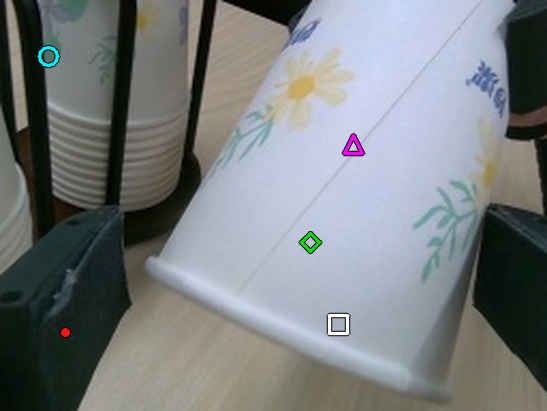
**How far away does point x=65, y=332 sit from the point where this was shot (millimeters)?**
65

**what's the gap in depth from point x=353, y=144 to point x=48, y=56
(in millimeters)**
100

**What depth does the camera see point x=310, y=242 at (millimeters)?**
78

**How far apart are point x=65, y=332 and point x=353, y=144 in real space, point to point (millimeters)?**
55

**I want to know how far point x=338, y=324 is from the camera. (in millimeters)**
75

